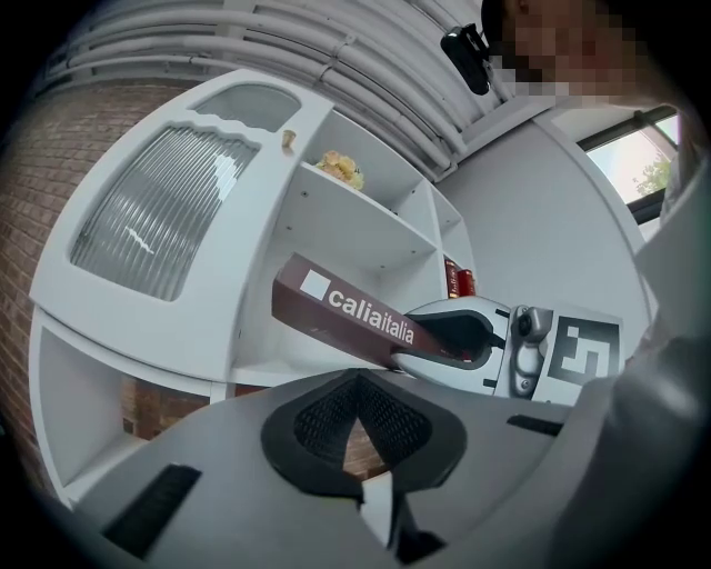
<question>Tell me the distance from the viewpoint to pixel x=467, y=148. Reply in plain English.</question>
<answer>The distance between the lens and pixel x=467, y=148 is 816mm.</answer>
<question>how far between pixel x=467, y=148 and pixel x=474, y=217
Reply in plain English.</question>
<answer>distance from pixel x=467, y=148 to pixel x=474, y=217 is roughly 489mm</answer>
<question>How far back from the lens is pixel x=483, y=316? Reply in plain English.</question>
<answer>The distance between the camera and pixel x=483, y=316 comes out to 139mm.</answer>
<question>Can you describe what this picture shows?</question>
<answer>A fisheye view shows two grippers in front of a white shelving cabinet, one of them holding a maroon item labelled "caliaitalia", with a person partly visible at the right.</answer>
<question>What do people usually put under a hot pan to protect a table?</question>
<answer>A trivet</answer>
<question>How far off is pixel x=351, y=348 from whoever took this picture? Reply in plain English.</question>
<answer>Seen from the camera, pixel x=351, y=348 lies at a depth of 167mm.</answer>
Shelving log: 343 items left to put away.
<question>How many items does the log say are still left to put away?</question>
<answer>There are 343 items left to put away.</answer>
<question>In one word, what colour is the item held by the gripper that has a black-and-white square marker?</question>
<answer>Maroon</answer>
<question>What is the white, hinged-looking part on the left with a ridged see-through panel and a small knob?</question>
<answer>A cabinet door</answer>
